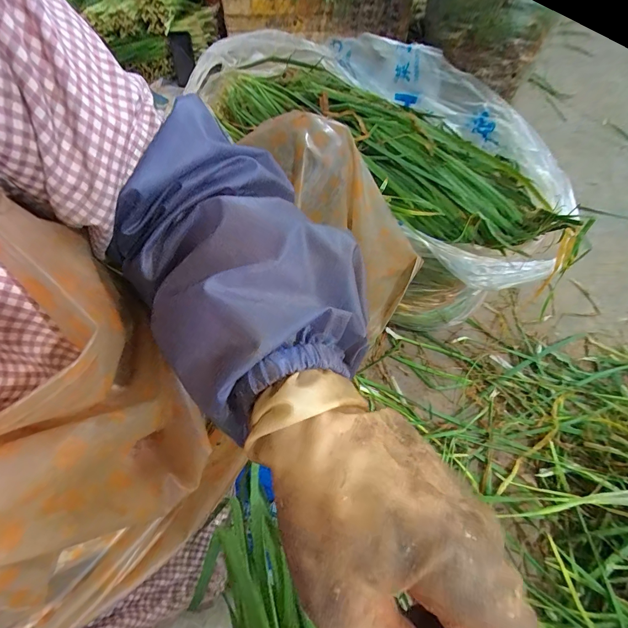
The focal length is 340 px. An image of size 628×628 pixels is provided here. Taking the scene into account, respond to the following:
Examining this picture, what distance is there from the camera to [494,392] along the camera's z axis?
0.637 m

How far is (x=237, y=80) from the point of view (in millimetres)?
570

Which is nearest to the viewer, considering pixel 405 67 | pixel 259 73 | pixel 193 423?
pixel 193 423

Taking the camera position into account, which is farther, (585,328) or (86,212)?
(585,328)

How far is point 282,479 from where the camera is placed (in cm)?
13.1

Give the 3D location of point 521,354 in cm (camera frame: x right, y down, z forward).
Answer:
(41.2, 8.0, 66.9)

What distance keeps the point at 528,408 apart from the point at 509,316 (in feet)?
0.665

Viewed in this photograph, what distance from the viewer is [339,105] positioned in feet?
1.737

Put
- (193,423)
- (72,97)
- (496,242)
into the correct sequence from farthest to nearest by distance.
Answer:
(496,242) → (193,423) → (72,97)

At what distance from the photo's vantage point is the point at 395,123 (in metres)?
0.494

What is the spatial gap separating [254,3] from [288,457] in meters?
1.298

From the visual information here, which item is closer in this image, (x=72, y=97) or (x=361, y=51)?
(x=72, y=97)

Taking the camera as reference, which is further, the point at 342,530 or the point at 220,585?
the point at 220,585

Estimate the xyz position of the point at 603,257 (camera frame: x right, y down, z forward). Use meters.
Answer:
(0.674, -0.130, 0.786)

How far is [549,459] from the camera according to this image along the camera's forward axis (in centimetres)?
56.7

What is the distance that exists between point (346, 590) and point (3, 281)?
195 mm

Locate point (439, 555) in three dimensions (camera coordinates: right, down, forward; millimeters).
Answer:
(40, 76, 107)

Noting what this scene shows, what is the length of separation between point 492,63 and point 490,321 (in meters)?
0.675

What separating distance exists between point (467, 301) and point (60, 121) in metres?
0.623

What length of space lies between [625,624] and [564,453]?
0.708 feet

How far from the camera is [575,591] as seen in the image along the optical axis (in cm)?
45.8

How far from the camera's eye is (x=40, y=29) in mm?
146

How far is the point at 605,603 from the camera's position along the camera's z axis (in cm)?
45.3
